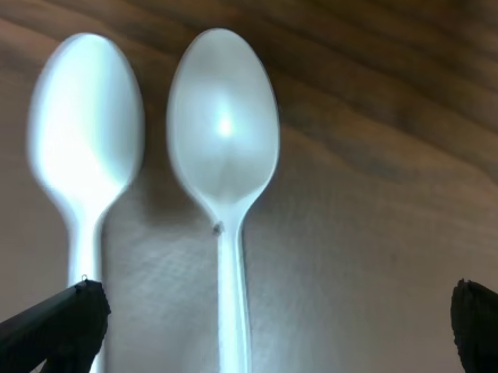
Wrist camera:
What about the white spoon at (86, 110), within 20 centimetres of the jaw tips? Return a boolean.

True

